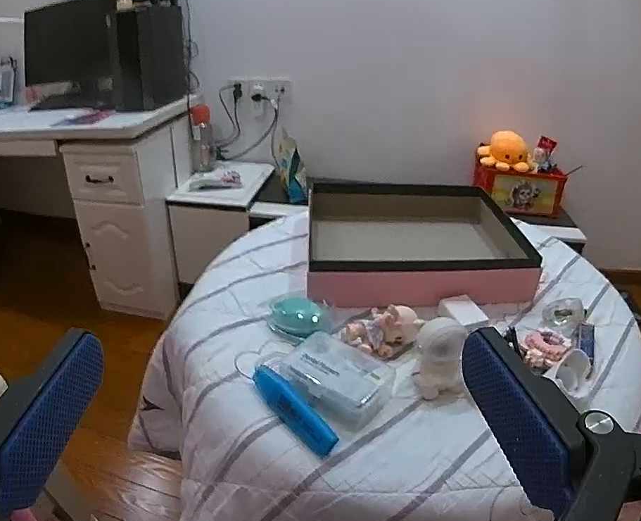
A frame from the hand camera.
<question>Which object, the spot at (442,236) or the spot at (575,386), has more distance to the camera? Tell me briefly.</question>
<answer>The spot at (442,236).</answer>
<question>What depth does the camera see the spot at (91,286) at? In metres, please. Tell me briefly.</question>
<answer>Looks like 1.665m.</answer>
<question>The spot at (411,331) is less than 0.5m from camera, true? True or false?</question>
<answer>true</answer>
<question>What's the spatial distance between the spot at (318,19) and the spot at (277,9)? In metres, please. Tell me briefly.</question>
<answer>Close to 0.159m.</answer>
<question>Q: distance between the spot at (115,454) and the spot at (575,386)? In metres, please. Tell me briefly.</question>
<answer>My estimate is 1.119m.</answer>
